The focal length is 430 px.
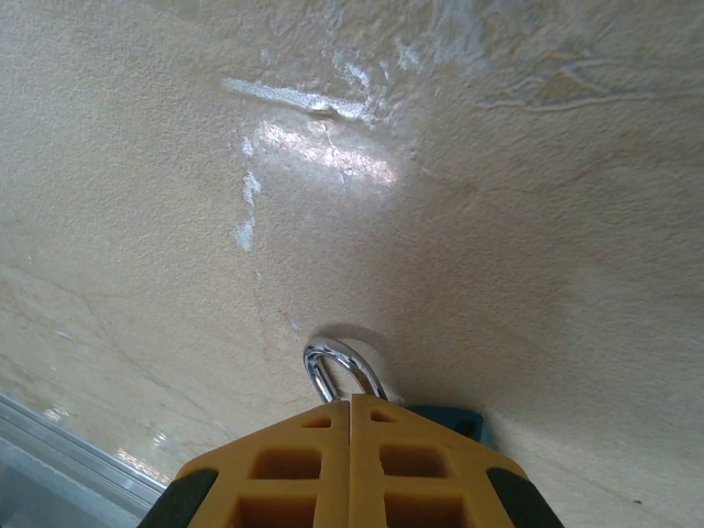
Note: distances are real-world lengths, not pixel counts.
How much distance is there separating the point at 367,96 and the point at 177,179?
0.152 ft

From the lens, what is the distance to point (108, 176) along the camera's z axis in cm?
9.7

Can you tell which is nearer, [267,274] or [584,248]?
[584,248]

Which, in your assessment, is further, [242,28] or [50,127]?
[50,127]

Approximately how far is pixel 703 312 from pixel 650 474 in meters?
0.041

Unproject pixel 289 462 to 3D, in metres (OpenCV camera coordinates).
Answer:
(-0.010, 0.034, 0.073)

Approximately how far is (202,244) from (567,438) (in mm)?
87

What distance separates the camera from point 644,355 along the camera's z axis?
0.070 metres

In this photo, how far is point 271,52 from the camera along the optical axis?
6.5cm

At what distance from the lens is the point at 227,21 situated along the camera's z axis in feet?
0.214

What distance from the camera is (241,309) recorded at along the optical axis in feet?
0.345

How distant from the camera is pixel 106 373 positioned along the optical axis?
0.162 meters

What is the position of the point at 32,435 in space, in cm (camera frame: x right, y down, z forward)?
(-19.4, 10.6, 26.2)

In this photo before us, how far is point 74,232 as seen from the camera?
116mm

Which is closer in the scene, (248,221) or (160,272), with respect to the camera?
(248,221)

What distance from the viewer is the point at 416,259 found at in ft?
0.251

